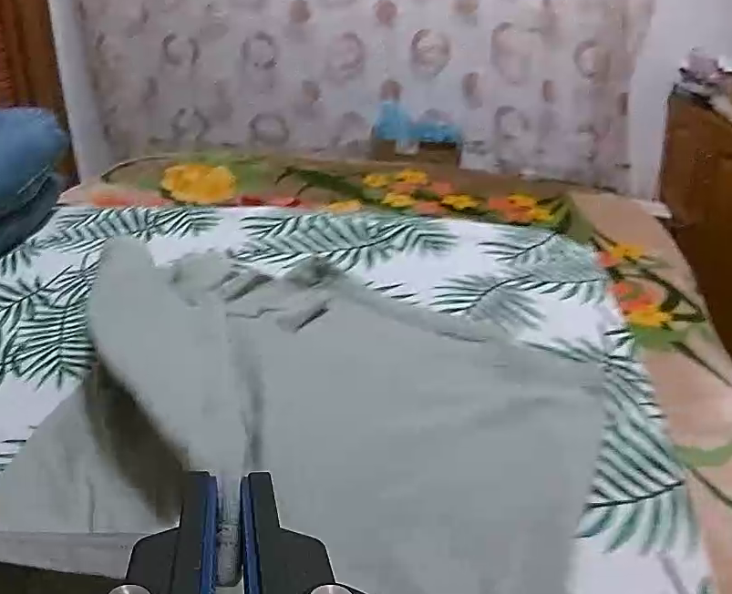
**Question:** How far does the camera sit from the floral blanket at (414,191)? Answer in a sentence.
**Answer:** Looking through the camera, the floral blanket at (414,191) is about 1.28 metres away.

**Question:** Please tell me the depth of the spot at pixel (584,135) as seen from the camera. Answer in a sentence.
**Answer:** Along the camera's viewing axis, the spot at pixel (584,135) is 2.12 metres out.

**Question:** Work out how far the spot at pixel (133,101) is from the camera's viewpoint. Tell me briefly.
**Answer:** The depth of the spot at pixel (133,101) is 2.27 metres.

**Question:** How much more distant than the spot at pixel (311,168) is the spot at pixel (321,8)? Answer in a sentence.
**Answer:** With the spot at pixel (311,168) set to zero depth, the spot at pixel (321,8) sits at 0.66 metres.

